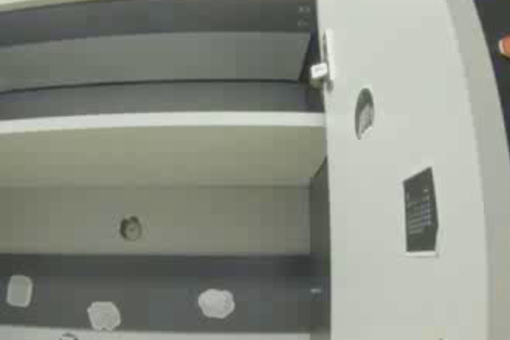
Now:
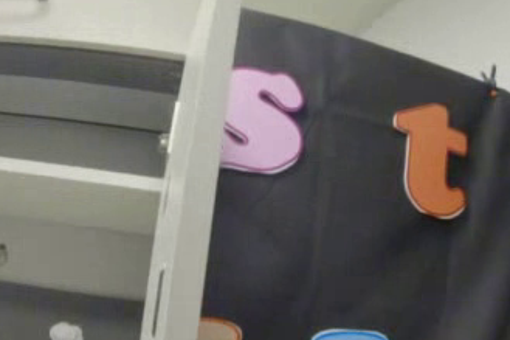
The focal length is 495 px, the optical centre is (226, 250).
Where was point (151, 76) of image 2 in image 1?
[278, 15]
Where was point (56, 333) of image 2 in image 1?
[205, 301]
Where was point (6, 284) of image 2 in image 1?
[144, 258]
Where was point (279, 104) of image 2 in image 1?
hidden
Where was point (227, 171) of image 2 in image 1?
hidden
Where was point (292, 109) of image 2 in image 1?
hidden
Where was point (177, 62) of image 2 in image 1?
out of view
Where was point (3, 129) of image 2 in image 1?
[113, 100]
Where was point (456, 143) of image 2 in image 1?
out of view
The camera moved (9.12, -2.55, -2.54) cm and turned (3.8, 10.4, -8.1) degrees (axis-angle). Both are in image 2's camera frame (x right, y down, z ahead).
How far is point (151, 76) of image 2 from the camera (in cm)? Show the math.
Match in image 1: (278, 15)
Lens distortion: too large to triangulate
Depth ~ 53.4 cm
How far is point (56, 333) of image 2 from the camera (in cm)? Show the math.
Match in image 1: (205, 301)
Lens distortion: too large to triangulate
Depth ~ 73.6 cm
